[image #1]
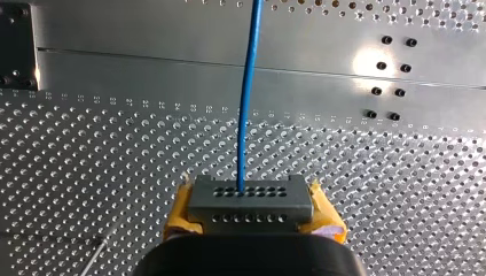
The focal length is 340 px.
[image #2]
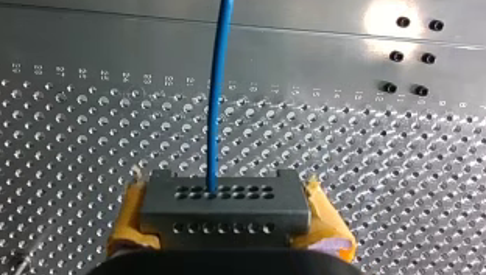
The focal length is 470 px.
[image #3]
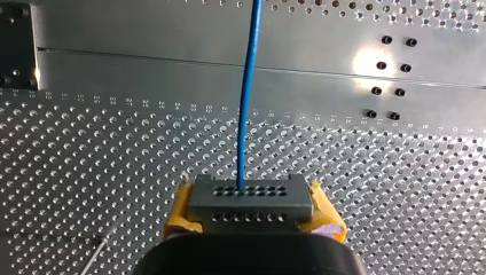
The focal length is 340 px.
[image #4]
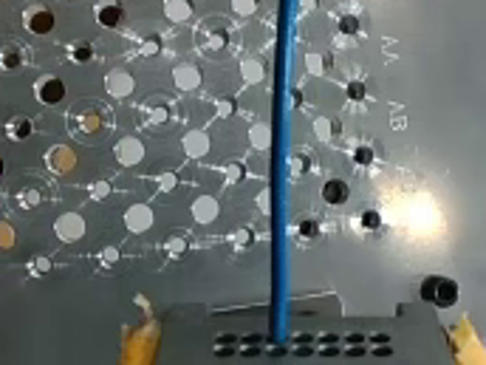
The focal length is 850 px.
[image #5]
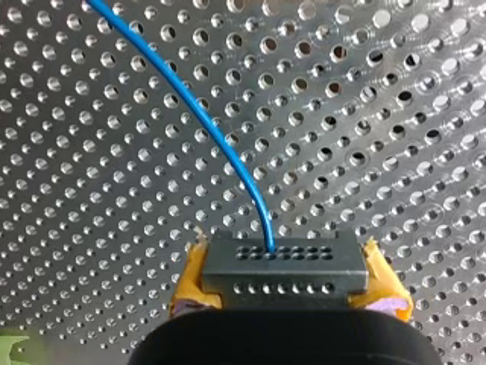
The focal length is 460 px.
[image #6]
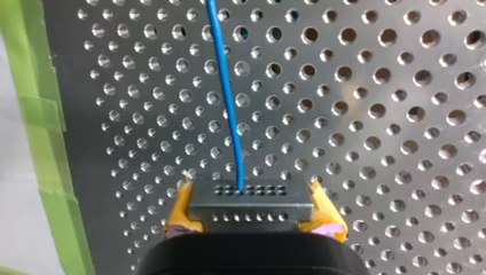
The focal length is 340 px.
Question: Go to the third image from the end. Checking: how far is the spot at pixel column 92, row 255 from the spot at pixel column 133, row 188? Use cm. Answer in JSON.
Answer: {"result_cm": 2.4}

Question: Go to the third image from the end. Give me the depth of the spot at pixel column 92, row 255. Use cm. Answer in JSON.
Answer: {"result_cm": 25.2}

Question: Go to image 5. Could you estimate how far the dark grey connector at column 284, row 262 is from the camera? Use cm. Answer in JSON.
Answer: {"result_cm": 11.6}

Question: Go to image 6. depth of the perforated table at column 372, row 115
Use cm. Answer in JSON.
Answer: {"result_cm": 20.0}

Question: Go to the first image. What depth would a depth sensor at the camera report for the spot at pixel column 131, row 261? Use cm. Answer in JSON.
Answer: {"result_cm": 50.4}

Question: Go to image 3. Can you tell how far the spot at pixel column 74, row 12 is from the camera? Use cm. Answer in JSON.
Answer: {"result_cm": 40.1}

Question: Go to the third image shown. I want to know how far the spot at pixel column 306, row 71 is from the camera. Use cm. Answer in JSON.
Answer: {"result_cm": 42.6}

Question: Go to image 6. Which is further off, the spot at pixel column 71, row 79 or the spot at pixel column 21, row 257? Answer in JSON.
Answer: {"result": "spot at pixel column 21, row 257"}

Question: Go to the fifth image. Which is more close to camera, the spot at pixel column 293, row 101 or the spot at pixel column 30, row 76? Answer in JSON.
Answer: {"result": "spot at pixel column 293, row 101"}

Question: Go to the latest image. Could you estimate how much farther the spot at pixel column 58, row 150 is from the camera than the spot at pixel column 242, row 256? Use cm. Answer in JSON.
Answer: {"result_cm": 21.2}

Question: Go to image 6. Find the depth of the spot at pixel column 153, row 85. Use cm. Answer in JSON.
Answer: {"result_cm": 23.5}

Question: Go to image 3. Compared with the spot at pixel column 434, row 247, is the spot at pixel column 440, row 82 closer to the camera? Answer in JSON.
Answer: {"result": true}

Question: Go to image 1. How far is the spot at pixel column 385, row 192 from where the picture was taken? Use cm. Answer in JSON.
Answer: {"result_cm": 47.6}

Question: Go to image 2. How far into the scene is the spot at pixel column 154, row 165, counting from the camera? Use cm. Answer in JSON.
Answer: {"result_cm": 45.8}

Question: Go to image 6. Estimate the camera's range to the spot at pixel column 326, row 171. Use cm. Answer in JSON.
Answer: {"result_cm": 22.2}

